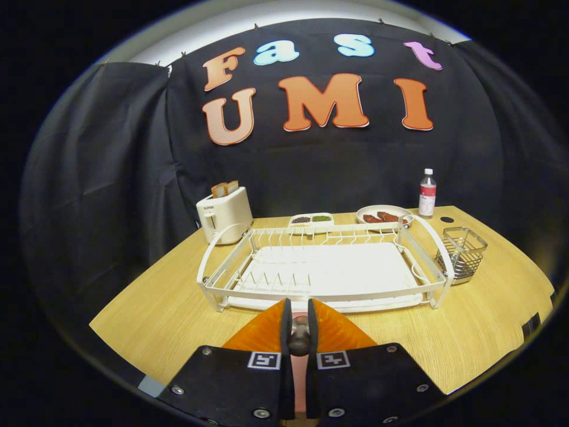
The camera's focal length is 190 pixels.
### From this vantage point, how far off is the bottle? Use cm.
52.0 cm

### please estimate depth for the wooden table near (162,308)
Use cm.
30.4 cm

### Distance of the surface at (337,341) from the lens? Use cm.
7.8 cm

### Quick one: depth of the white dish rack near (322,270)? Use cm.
39.1 cm

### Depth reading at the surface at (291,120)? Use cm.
71.4 cm

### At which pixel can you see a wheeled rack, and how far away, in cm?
Wheeled rack not visible

